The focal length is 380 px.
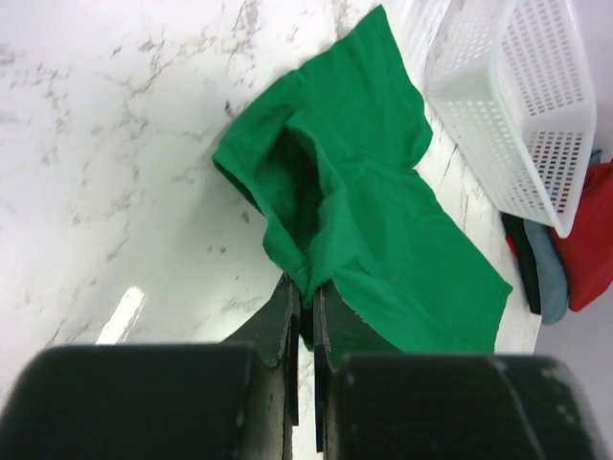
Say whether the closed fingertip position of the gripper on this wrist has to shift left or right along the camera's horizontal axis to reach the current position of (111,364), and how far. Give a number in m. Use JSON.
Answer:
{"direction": "left", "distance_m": 0.016}

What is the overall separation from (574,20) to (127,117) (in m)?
0.604

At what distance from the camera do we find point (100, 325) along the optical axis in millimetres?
247

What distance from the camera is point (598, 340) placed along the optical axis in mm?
777

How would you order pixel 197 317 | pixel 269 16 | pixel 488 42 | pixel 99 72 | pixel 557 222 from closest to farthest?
pixel 99 72, pixel 197 317, pixel 269 16, pixel 488 42, pixel 557 222

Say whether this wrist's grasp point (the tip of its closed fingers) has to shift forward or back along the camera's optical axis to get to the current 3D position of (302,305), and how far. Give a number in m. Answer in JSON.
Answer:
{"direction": "back", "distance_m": 0.037}

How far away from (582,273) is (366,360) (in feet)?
2.470

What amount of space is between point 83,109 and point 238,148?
10.6 cm

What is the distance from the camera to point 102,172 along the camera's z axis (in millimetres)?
243

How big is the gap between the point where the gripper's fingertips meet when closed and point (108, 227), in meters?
0.167

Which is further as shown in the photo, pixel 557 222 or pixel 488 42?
pixel 557 222

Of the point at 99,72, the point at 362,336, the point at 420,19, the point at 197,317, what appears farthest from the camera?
the point at 420,19

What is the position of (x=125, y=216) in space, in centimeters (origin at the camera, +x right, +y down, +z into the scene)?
(-12.7, -1.0, 25.4)

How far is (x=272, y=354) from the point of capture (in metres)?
0.069

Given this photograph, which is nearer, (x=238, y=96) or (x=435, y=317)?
(x=238, y=96)

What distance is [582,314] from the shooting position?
816 millimetres

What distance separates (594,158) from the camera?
0.641 meters

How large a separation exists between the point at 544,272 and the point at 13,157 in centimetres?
72.7

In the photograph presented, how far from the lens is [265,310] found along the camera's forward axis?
0.099m

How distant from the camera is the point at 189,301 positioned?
28.7cm

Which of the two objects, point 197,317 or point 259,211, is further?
point 259,211

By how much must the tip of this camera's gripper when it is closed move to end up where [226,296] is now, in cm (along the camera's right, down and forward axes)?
(-6.8, 3.5, 15.9)

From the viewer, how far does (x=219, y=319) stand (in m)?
0.305

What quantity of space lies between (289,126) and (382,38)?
17.5cm

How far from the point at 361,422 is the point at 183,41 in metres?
0.302

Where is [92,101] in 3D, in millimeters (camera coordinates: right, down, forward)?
(-140, -83, 237)

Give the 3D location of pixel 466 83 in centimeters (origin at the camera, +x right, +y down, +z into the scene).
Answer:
(17.1, -16.3, 41.2)
